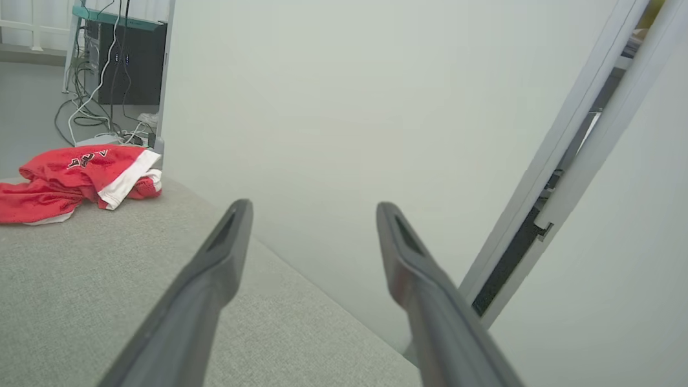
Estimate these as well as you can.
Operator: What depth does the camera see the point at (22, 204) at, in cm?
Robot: About 33.1 cm from the camera.
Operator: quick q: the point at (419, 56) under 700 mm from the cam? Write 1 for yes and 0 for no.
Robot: 1
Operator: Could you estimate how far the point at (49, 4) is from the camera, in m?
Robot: It's roughly 2.245 m from the lens.
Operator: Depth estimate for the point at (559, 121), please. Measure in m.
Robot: Its depth is about 0.486 m.
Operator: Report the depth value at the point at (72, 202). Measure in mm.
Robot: About 374 mm.
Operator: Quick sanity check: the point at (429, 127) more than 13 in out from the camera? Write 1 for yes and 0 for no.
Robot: 1
